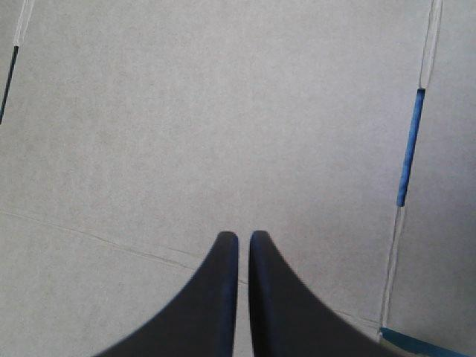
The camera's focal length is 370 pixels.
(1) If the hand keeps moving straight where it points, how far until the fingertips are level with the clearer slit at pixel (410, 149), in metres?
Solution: 0.079m
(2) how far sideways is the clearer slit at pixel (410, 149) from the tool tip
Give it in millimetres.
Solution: right by 88mm
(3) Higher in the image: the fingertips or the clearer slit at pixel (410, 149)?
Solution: the clearer slit at pixel (410, 149)
